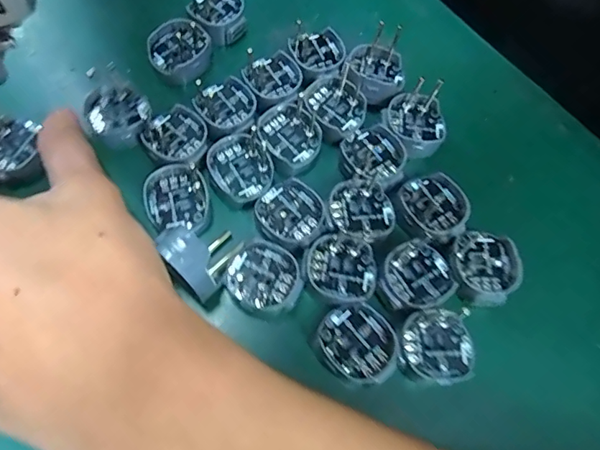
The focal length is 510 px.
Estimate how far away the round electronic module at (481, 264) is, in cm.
19.6
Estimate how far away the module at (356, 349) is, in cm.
18.0
